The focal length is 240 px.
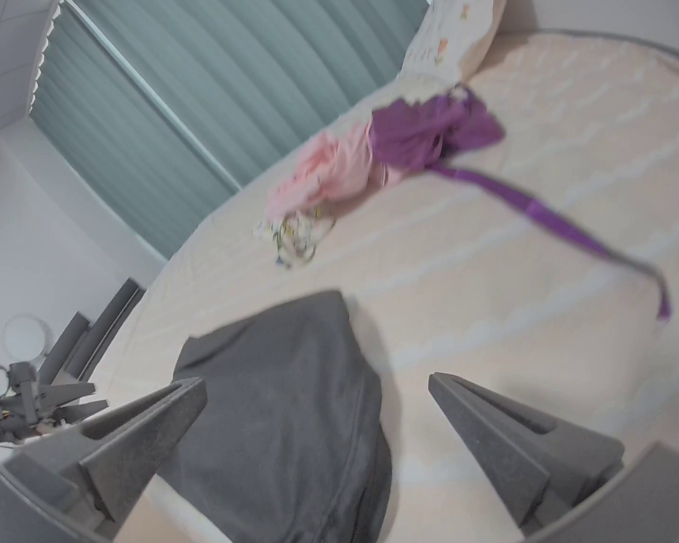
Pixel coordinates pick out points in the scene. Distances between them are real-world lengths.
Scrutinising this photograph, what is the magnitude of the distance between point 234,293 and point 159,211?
234.6cm

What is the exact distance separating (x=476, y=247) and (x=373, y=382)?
0.449 feet

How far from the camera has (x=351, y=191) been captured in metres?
0.351

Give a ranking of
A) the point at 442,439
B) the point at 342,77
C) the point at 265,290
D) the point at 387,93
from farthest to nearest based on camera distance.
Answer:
the point at 342,77 → the point at 387,93 → the point at 265,290 → the point at 442,439

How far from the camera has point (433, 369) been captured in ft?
0.510

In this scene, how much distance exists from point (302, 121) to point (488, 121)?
148.6 centimetres

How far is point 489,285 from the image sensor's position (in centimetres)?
16.8

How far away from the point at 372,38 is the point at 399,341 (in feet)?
5.321

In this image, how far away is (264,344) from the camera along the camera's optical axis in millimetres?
229

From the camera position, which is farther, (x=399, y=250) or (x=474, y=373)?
(x=399, y=250)

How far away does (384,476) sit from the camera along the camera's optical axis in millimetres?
120

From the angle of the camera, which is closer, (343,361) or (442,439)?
(442,439)

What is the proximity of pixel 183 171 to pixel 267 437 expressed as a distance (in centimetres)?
220.1

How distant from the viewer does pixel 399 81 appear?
0.891 meters

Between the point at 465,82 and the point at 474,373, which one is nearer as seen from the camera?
the point at 474,373

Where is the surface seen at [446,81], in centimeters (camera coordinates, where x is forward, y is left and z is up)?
(49.0, -28.1, 46.6)

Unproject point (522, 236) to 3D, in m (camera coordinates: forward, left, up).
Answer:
(0.172, -0.147, 0.026)

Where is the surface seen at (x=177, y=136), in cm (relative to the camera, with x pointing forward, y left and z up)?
(147.8, 123.9, 104.4)

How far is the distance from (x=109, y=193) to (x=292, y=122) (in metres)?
2.186

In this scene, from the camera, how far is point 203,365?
0.271 metres

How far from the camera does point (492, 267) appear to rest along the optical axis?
0.574 feet

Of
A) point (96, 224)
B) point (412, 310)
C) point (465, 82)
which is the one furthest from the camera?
point (96, 224)

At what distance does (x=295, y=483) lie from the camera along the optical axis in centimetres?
12.3
